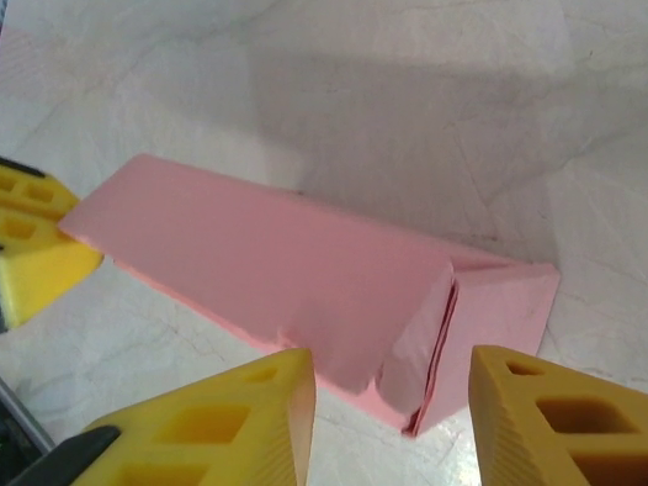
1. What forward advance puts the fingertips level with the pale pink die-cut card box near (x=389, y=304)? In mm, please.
approx. 26mm
